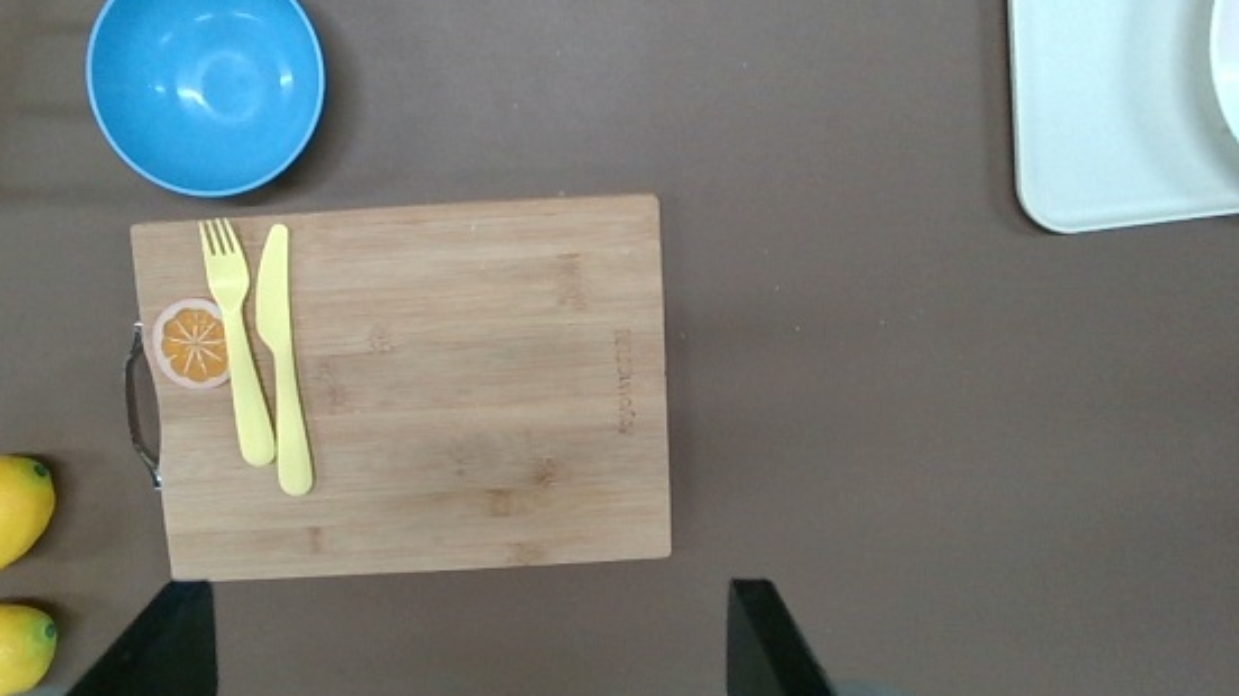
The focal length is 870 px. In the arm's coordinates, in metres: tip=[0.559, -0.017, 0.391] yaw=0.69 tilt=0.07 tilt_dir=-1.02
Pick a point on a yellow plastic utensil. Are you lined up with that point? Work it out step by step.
Yellow plastic utensil: pixel (230, 277)
Where the gripper would land: (517, 272)
Gap right in the picture: about -0.178 m
Gap up in the picture: about 0.002 m
Picture right, in the arm's axes = (cos(yaw), sin(yaw)) = (cos(0.69), sin(0.69)) = (0.771, 0.637)
Picture up, in the arm's axes = (-sin(yaw), cos(yaw)) = (-0.637, 0.771)
Move = gap right * picture right + gap up * picture up = -0.178 * (0.771, 0.637) + 0.002 * (-0.637, 0.771) = (-0.139, -0.112) m
New position = tip + move = (0.559, -0.017) + (-0.139, -0.112) = (0.420, -0.129) m
Length of the move = sqrt((-0.139)^2 + (-0.112)^2) = 0.179 m
Lined up (within 0.02 m)? 0.179 >= 0.02, so no
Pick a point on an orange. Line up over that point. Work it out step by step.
Orange: pixel (189, 337)
Where the gripper would land: (517, 272)
Gap right in the picture: about -0.207 m
Gap up in the picture: about -0.037 m
Picture right, in the arm's axes = (cos(yaw), sin(yaw)) = (cos(0.69), sin(0.69)) = (0.771, 0.637)
Picture up, in the arm's axes = (-sin(yaw), cos(yaw)) = (-0.637, 0.771)
Move = gap right * picture right + gap up * picture up = -0.207 * (0.771, 0.637) + (-0.037) * (-0.637, 0.771) = (-0.136, -0.160) m
New position = tip + move = (0.559, -0.017) + (-0.136, -0.160) = (0.423, -0.177) m
Length of the move = sqrt((-0.136)^2 + (-0.160)^2) = 0.210 m
Lined up before moving (within 0.02 m)? 0.210 >= 0.02, so no
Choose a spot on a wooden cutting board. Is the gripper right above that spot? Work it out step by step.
Wooden cutting board: pixel (483, 340)
Where the gripper would land: (517, 272)
Gap right in the picture: about -0.023 m
Gap up in the picture: about -0.042 m
Picture right, in the arm's axes = (cos(yaw), sin(yaw)) = (cos(0.69), sin(0.69)) = (0.771, 0.637)
Picture up, in the arm's axes = (-sin(yaw), cos(yaw)) = (-0.637, 0.771)
Move = gap right * picture right + gap up * picture up = -0.023 * (0.771, 0.637) + (-0.042) * (-0.637, 0.771) = (0.009, -0.047) m
New position = tip + move = (0.559, -0.017) + (0.009, -0.047) = (0.568, -0.064) m
Length of the move = sqrt(0.009^2 + (-0.047)^2) = 0.048 m
Lined up (within 0.02 m)? 0.048 >= 0.02, so no
